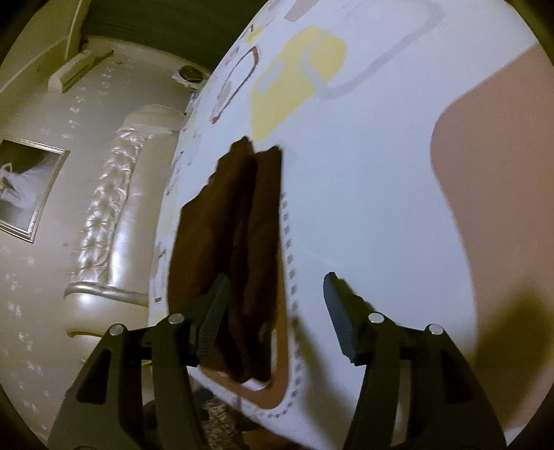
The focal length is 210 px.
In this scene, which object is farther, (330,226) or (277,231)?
(277,231)

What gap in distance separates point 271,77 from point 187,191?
1.345 ft

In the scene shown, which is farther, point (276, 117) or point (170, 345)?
point (276, 117)

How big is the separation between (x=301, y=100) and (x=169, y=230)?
2.328ft

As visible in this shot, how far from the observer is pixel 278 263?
173 mm

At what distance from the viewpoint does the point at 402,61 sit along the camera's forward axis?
10.1 centimetres

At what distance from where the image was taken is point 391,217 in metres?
0.103

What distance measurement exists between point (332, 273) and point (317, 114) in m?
0.141

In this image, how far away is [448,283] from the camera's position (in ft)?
0.227

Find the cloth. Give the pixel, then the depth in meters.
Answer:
(239,260), 0.186 meters

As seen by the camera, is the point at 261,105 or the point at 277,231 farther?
the point at 261,105

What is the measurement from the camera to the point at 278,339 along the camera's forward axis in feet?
0.493

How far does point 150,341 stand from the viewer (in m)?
0.062

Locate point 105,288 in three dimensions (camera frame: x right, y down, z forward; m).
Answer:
(-0.904, 0.352, 0.810)

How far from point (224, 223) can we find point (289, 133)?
0.366 feet

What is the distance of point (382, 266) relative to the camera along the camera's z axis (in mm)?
101

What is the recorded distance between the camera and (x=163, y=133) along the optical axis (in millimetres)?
1367

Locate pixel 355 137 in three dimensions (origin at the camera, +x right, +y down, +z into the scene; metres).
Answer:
(0.056, -0.059, 0.134)
